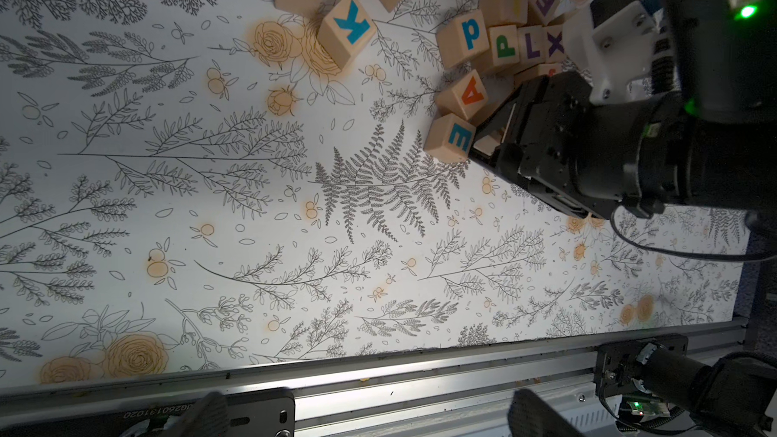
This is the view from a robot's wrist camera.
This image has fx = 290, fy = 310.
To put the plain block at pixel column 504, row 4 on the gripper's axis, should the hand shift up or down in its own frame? up
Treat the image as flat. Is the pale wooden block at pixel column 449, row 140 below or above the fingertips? Above
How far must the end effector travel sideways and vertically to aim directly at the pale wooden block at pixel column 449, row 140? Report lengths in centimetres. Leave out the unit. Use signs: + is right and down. (+7.3, -4.4)
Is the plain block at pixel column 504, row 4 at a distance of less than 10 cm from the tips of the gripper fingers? No
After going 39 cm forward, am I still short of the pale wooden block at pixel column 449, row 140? No
